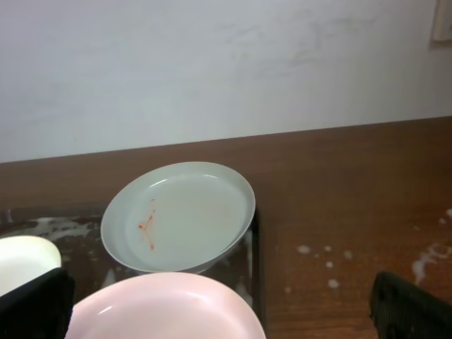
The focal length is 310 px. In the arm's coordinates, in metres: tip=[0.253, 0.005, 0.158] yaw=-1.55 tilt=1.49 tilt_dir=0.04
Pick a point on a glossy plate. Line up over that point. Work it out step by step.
Glossy plate: pixel (179, 214)
Spot straight below the gripper: below the picture
Error right in the picture ≈ -0.078 m
Error up in the picture ≈ 0.255 m
Picture right, in the arm's axes = (cos(yaw), sin(yaw)) = (cos(-1.55), sin(-1.55)) = (0.021, -1.000)
Picture up, in the arm's axes = (-sin(yaw), cos(yaw)) = (1.000, 0.021)
Move = error right × picture right + error up × picture up = -0.078 × (0.021, -1.000) + 0.255 × (1.000, 0.021) = (0.253, 0.083) m
Target = tip + move = (0.253, 0.005) + (0.253, 0.083) = (0.506, 0.088) m
Length of the move = √(0.253² + 0.083²) = 0.266 m
Lined up already (within 0.02 m)? 0.266 ≥ 0.02, so no
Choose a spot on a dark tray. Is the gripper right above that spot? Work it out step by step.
Dark tray: pixel (66, 224)
Spot straight below the gripper: below the picture
Error right in the picture ≈ -0.243 m
Error up in the picture ≈ 0.274 m
Picture right, in the arm's axes = (cos(yaw), sin(yaw)) = (cos(-1.55), sin(-1.55)) = (0.021, -1.000)
Picture up, in the arm's axes = (-sin(yaw), cos(yaw)) = (1.000, 0.021)
Move = error right × picture right + error up × picture up = -0.243 × (0.021, -1.000) + 0.274 × (1.000, 0.021) = (0.269, 0.249) m
Target = tip + move = (0.253, 0.005) + (0.269, 0.249) = (0.522, 0.254) m
Length of the move = √(0.269² + 0.249²) = 0.367 m
Lined up (within 0.02 m)? 0.367 ≥ 0.02, so no
